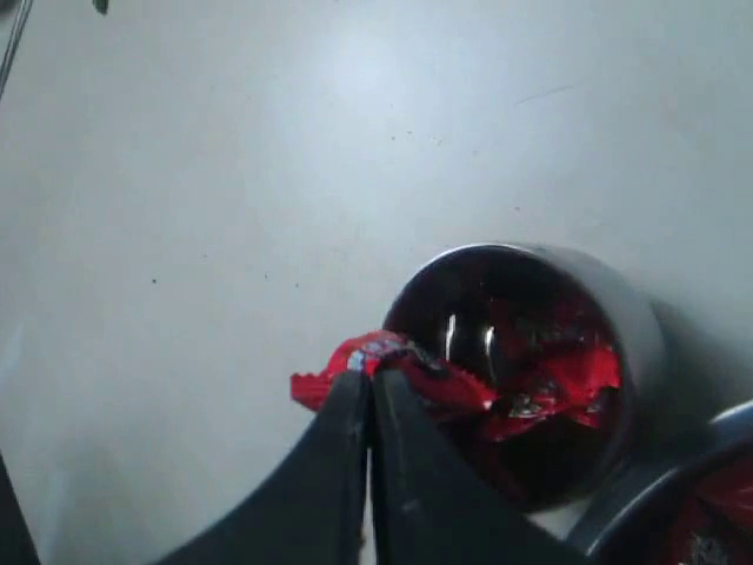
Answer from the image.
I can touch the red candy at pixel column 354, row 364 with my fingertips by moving 0.003 metres to the left, 0.010 metres up and 0.003 metres forward.
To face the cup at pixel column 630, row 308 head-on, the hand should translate 0.068 metres to the right and 0.005 metres up.
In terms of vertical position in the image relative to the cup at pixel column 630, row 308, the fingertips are further down.
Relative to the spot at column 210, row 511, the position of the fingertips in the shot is higher.
